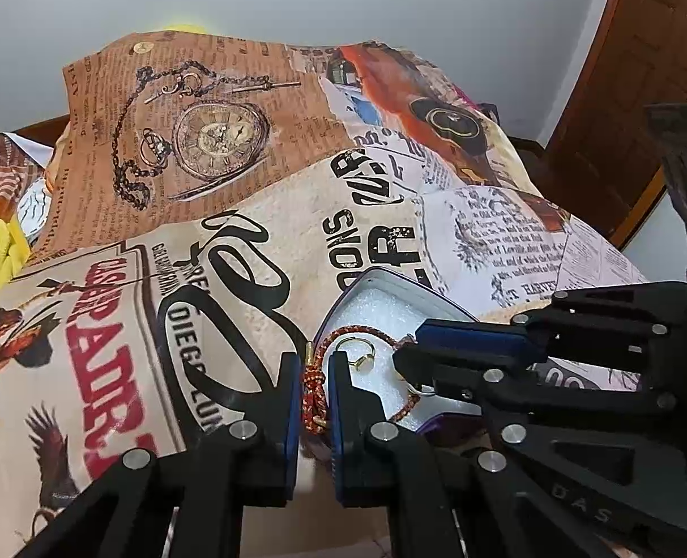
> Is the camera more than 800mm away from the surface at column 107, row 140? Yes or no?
no
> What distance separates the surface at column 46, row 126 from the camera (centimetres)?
49.8cm from the camera.
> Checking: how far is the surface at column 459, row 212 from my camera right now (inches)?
About 11.0in from the camera.
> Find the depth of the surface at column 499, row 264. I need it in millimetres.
That's 258mm.
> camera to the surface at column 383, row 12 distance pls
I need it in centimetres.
The surface at column 383, row 12 sits about 108.6cm away.
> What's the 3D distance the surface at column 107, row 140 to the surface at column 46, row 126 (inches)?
15.6in
